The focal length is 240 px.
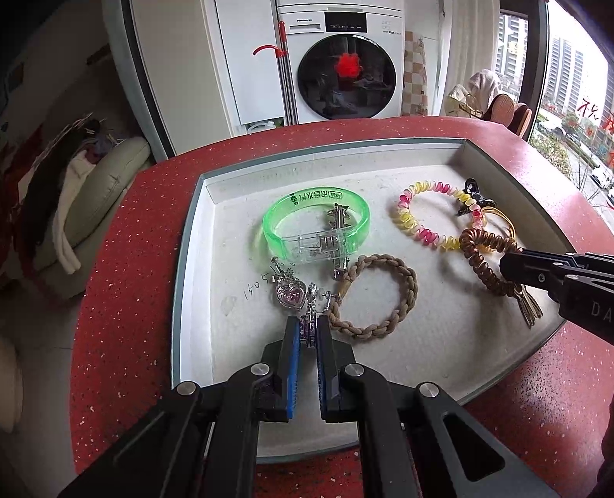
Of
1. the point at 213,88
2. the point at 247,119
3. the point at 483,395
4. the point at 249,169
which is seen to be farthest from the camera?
the point at 247,119

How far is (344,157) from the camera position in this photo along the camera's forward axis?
21.1 centimetres

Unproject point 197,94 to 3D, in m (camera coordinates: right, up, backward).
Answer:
(-0.394, 0.565, -0.669)

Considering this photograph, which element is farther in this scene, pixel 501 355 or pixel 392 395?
pixel 501 355

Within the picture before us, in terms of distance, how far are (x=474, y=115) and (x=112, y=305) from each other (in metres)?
1.201

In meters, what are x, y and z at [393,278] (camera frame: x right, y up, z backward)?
(0.055, -0.018, -0.143)

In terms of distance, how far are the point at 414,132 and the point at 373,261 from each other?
0.269 metres

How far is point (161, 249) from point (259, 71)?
1092mm

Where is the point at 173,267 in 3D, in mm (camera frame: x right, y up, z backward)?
(-111, -14, -176)

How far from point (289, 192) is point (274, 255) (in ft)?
0.243

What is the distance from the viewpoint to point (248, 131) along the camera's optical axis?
112.1 cm

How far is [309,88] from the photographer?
0.955 metres

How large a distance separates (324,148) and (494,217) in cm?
17.3

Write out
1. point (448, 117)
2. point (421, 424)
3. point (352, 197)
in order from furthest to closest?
point (448, 117) → point (352, 197) → point (421, 424)

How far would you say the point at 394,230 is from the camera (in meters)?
0.171

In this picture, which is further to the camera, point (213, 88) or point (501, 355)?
point (213, 88)

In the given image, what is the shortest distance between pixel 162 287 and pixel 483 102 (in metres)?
1.155

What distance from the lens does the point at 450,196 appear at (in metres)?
0.194

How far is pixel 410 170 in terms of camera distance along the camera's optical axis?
225mm

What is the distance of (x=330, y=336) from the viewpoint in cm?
10.0

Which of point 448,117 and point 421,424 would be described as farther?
point 448,117

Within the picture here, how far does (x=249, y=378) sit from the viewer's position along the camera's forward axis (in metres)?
0.071

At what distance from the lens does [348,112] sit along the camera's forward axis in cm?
107.4
